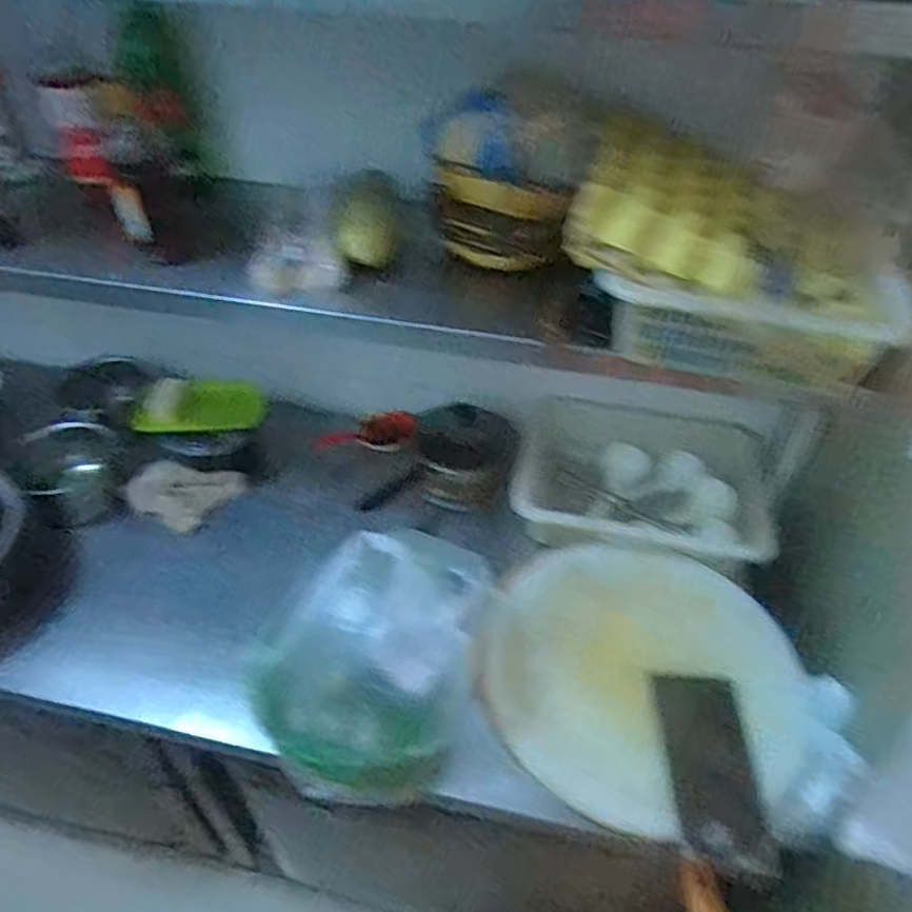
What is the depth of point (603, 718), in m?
0.834
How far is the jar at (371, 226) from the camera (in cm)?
77.8
